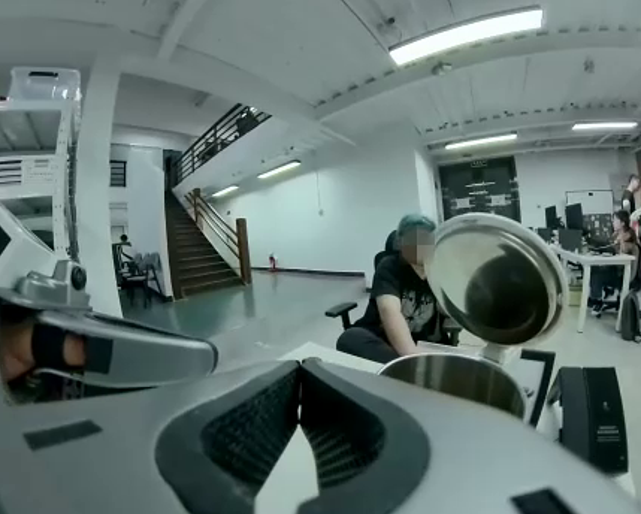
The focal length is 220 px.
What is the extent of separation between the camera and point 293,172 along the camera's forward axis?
4.722 meters

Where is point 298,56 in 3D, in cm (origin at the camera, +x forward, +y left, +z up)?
(173.5, 19.0, 195.9)

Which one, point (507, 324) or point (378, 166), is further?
point (378, 166)

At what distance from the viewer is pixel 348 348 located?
814 millimetres

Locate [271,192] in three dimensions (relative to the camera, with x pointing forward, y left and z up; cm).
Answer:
(518.9, 117.8, 156.8)

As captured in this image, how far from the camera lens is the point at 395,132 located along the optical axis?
131.32 inches

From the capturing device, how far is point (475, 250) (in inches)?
6.24

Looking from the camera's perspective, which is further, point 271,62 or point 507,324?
point 271,62

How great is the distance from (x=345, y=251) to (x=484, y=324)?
160.47 inches

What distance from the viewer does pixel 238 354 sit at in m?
1.999

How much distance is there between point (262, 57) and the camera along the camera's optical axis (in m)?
1.681

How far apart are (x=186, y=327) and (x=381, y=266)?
2069 millimetres

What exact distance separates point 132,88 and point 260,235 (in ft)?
16.040

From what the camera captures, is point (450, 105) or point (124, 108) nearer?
point (450, 105)

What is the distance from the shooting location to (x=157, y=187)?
9.428 ft

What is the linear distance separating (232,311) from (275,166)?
3.429 m

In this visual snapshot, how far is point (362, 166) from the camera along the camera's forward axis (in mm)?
3775

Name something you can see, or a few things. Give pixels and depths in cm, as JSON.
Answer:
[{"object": "kettle", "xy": [465, 384], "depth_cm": 18.7}]
